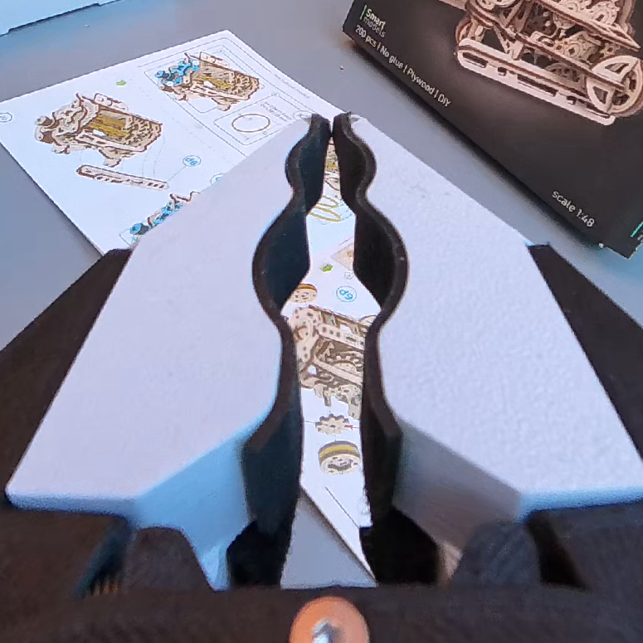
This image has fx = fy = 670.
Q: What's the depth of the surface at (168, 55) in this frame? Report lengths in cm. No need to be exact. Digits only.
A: 34
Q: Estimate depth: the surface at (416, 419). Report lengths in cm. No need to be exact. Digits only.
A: 7
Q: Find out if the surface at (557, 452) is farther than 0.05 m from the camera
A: yes
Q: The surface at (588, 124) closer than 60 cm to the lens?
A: yes
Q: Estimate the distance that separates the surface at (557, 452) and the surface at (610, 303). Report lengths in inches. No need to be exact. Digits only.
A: 1
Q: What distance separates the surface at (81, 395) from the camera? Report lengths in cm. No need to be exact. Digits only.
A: 8
